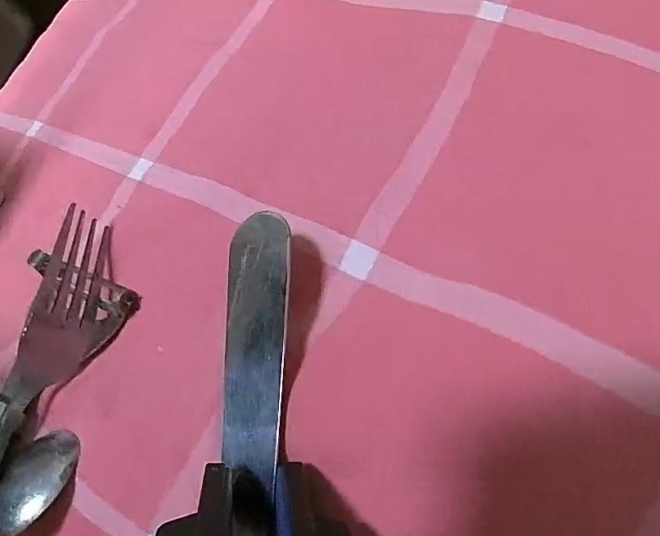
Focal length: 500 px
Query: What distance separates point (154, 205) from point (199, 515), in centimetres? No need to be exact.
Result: roughly 12 centimetres
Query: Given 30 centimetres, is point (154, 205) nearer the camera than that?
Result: yes
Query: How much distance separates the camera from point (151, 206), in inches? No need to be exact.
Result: roughly 7 inches
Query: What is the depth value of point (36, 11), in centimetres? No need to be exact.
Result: roughly 63 centimetres
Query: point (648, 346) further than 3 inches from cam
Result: yes
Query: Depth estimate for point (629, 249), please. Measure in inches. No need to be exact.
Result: roughly 4 inches
